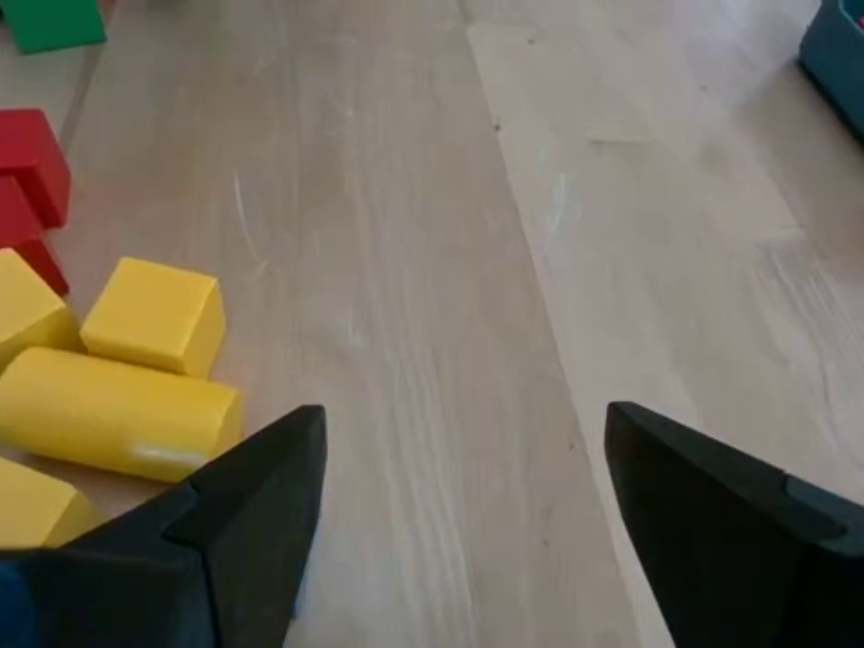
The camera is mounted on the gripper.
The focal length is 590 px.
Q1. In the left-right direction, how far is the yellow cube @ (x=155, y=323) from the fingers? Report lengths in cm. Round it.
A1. My estimate is 8 cm left.

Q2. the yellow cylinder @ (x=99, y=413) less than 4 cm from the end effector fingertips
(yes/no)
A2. No.

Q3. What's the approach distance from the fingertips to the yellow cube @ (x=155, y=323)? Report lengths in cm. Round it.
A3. I'd say 6 cm.

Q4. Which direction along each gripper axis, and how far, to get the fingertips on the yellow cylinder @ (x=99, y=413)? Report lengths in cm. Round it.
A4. Move the gripper 9 cm left, 2 cm down and 4 cm forward.

